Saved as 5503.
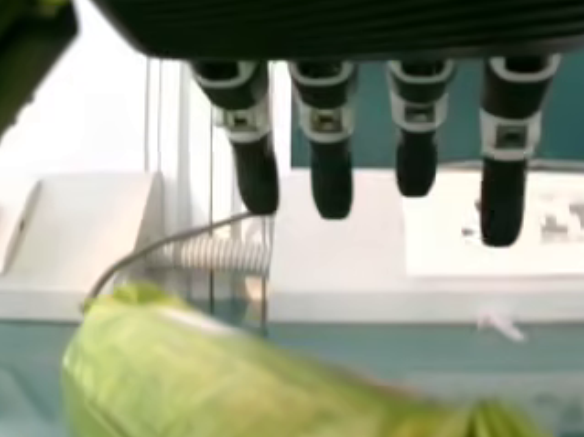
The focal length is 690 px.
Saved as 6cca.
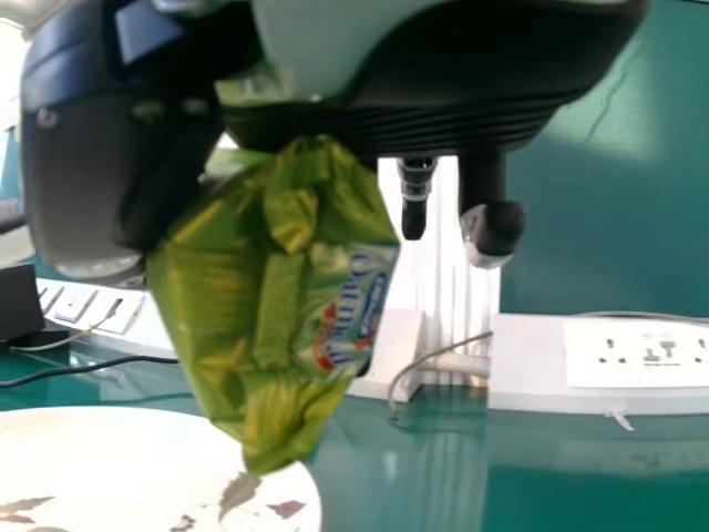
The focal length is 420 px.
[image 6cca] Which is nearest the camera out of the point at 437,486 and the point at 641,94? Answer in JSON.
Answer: {"value": "point at 437,486"}
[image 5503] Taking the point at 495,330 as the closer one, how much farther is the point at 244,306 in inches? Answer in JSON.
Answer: {"value_in": 4.2}
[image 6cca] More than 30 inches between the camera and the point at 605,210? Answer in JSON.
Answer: {"value": false}
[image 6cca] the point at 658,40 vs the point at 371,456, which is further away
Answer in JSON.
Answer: {"value": "point at 658,40"}
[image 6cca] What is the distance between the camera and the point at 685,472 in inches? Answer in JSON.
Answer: {"value_in": 10.6}
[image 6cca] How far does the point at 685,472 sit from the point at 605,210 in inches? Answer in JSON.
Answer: {"value_in": 14.0}
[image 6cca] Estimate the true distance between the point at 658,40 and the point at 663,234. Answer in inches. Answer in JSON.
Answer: {"value_in": 11.8}
